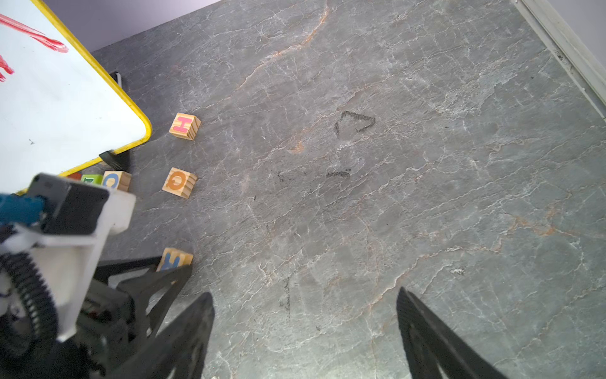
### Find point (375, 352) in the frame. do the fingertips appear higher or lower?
Higher

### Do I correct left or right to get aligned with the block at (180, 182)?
Left

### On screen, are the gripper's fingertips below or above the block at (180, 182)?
Below

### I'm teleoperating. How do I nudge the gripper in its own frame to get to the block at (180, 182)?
Left 15.7 centimetres, down 2.8 centimetres, forward 17.4 centimetres

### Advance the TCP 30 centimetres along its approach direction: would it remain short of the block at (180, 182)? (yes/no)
No

